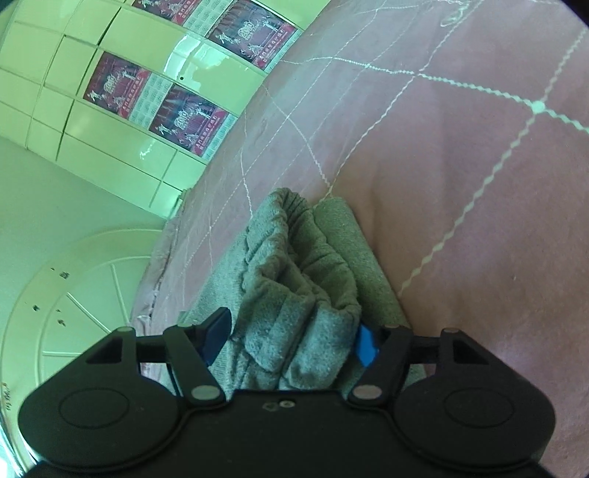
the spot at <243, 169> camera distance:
585mm
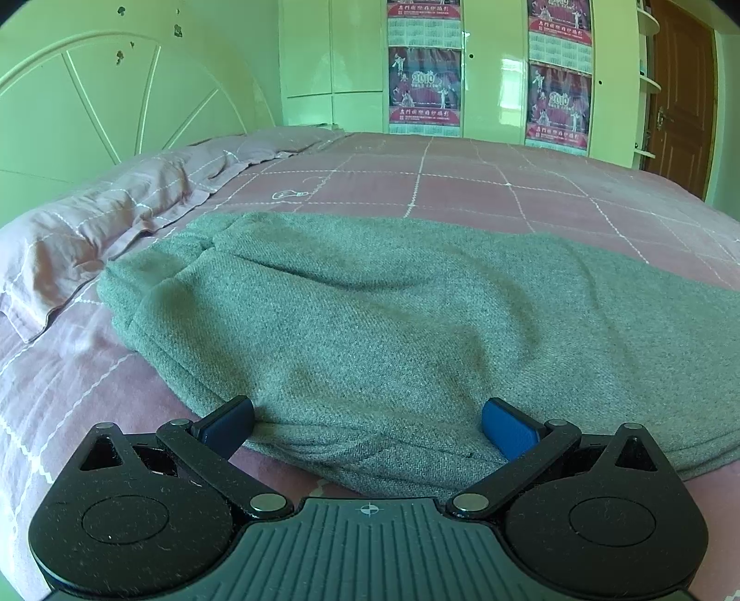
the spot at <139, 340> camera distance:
162mm
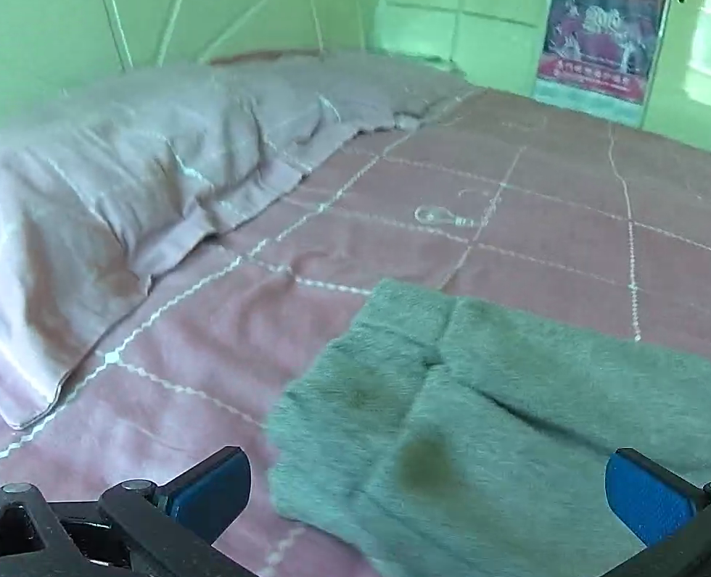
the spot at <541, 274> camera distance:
431mm
